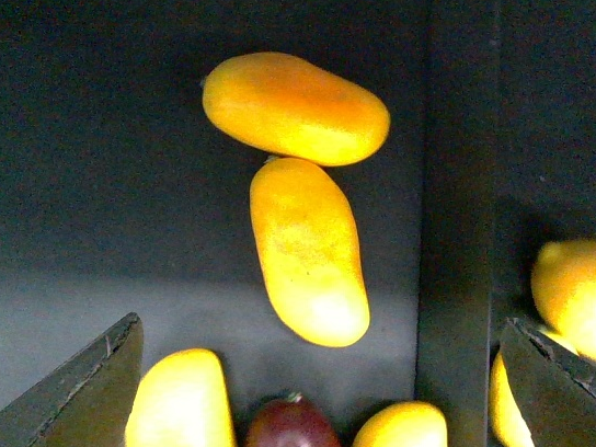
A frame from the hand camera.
[request] The spot at (396, 323) further away than the lemon at (587, 300)?
[reply] yes
[request] depth of the spot at (35, 20)
[millimeters] Digits only.
[reply] 291
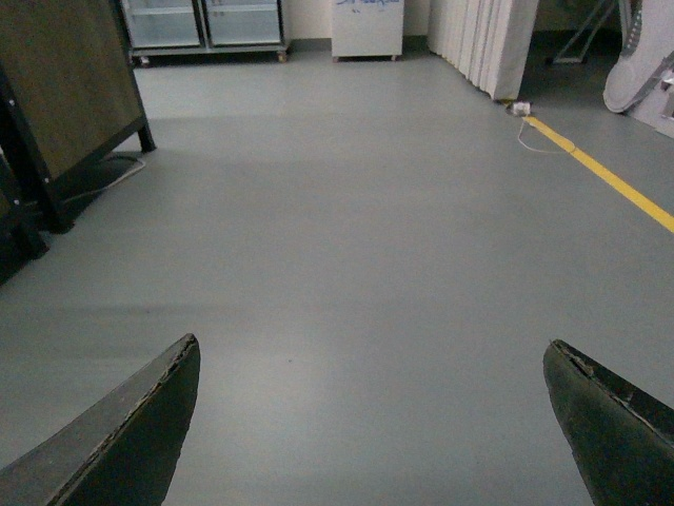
[request] The spot at (17, 214) further away than the spot at (612, 389)?
[reply] yes
[request] depth of the spot at (639, 482)
[millimeters] Digits only.
[reply] 72
